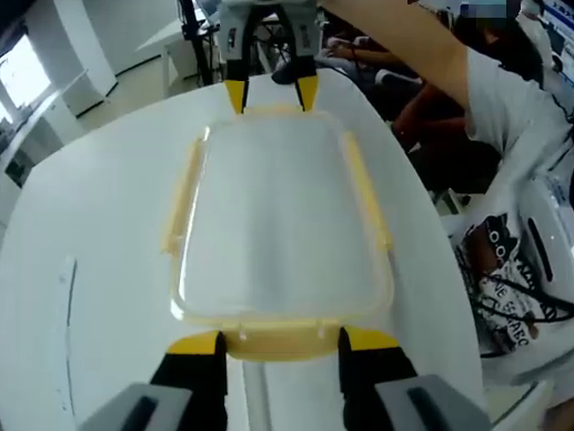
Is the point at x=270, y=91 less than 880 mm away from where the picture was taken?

Yes

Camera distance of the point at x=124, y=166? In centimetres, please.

Around 37.9 cm

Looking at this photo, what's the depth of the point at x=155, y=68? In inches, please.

Around 114.7 in

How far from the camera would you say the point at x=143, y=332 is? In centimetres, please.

Around 21.7 cm

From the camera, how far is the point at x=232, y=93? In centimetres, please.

Around 20.7 cm

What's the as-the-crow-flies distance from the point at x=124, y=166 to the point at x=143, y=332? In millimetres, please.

Around 327 mm

